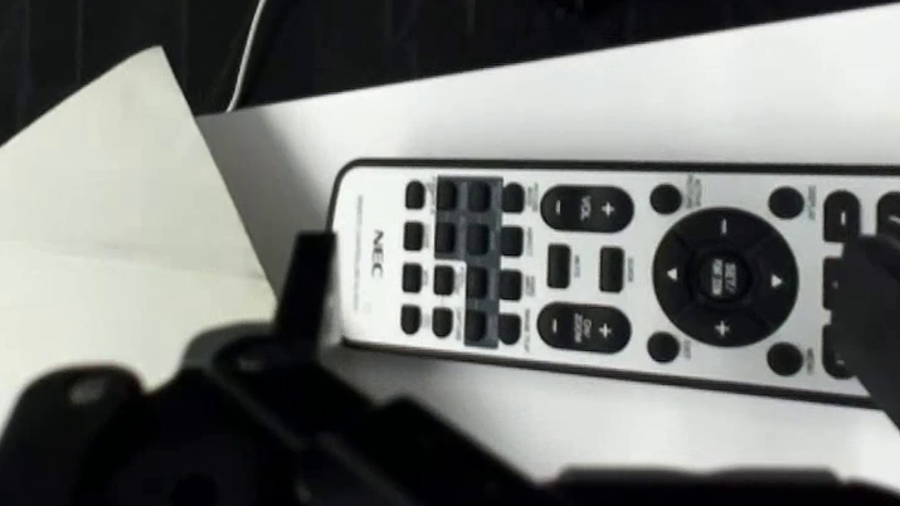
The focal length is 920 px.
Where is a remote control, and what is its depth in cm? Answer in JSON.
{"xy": [607, 269], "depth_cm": 20.4}
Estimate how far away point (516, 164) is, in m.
0.218
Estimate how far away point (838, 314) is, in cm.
15.8
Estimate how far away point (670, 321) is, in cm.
19.7
